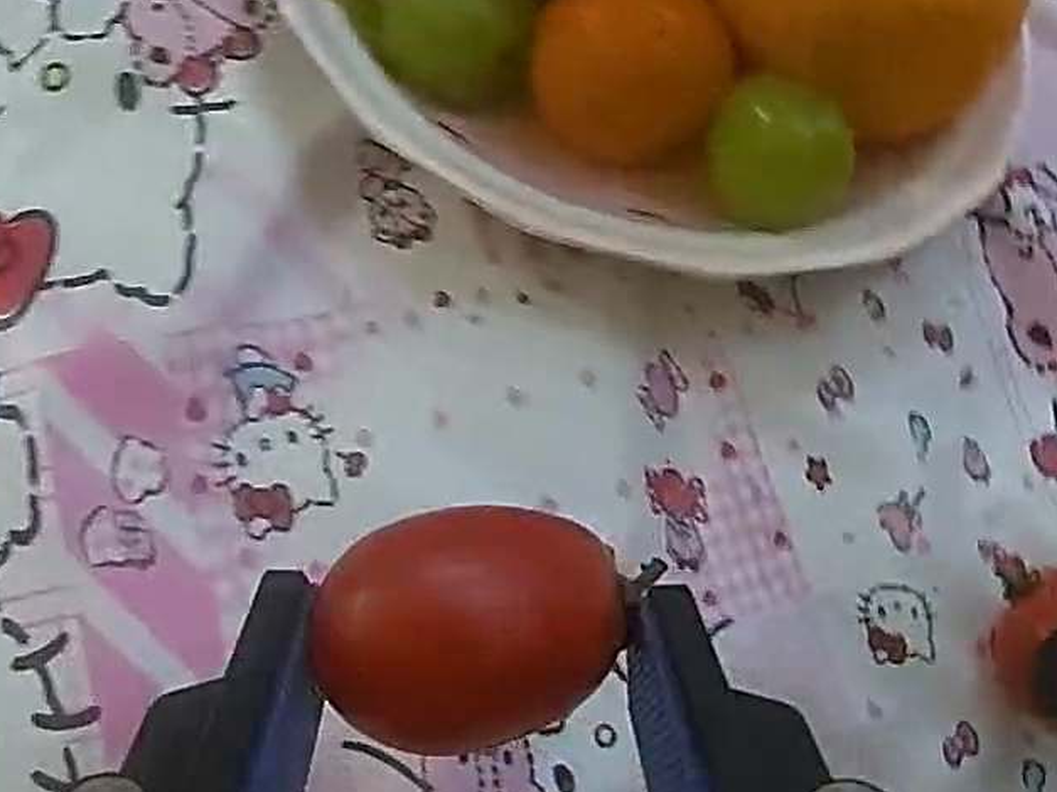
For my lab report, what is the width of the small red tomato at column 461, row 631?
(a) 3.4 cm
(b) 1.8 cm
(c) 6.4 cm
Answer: a
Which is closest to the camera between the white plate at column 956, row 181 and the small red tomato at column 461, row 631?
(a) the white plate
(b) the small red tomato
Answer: b
